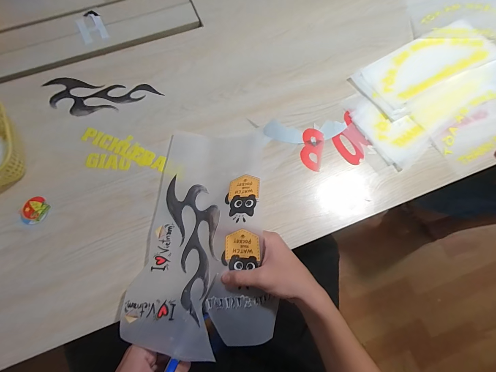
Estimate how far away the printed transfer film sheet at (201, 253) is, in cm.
41.4
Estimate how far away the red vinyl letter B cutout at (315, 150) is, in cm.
48.2
